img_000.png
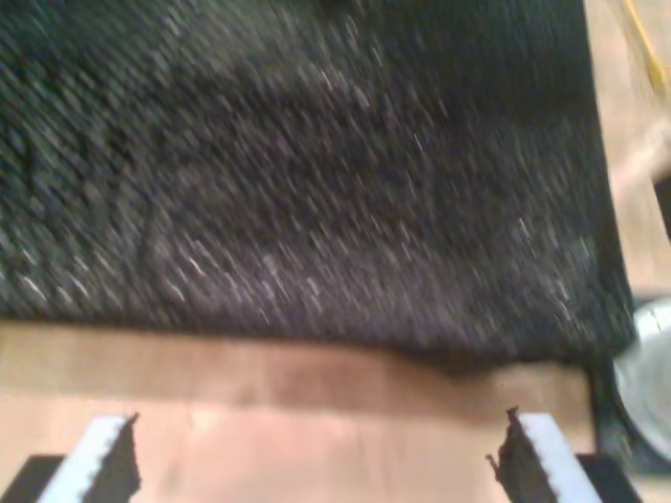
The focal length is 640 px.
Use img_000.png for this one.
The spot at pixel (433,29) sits 0.464 metres from the camera.
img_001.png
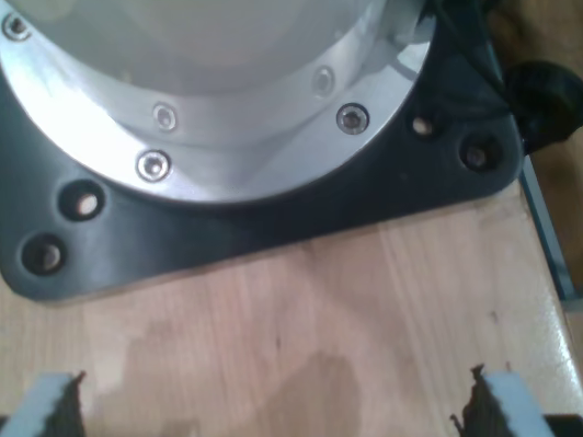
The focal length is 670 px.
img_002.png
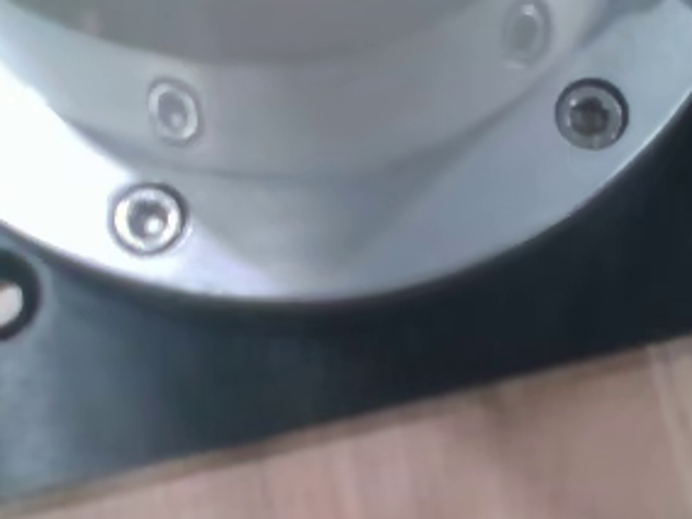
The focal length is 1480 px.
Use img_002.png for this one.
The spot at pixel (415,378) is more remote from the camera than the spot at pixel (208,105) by 0.026 metres.
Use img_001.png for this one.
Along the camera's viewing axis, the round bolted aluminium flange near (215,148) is 0.177 metres out.
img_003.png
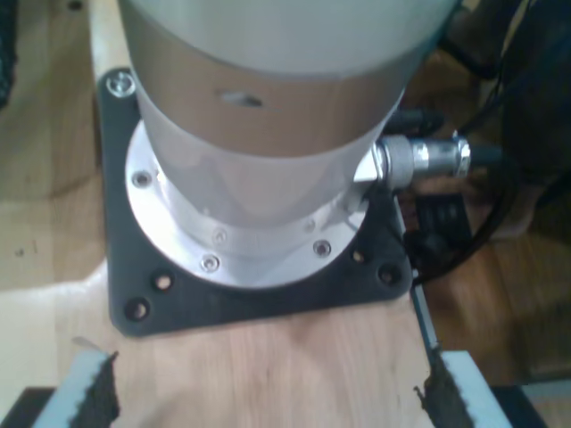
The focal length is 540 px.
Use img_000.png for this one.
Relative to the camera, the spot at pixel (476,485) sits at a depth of 0.433 metres.
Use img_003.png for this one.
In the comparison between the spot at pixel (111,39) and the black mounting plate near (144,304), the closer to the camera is the black mounting plate near (144,304).
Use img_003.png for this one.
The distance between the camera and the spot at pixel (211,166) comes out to 0.178 metres.
